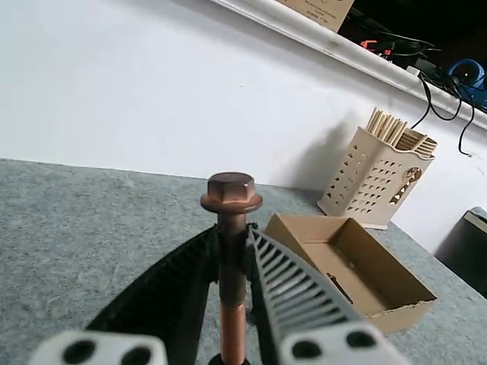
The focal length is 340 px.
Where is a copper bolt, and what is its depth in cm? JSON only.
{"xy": [230, 198], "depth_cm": 11.1}
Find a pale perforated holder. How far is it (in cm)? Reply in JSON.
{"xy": [376, 175], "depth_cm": 57.5}
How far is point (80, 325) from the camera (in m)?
0.25
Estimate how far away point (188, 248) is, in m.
0.11
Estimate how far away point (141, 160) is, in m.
0.47
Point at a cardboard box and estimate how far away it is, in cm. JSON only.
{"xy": [384, 292], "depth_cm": 44.9}
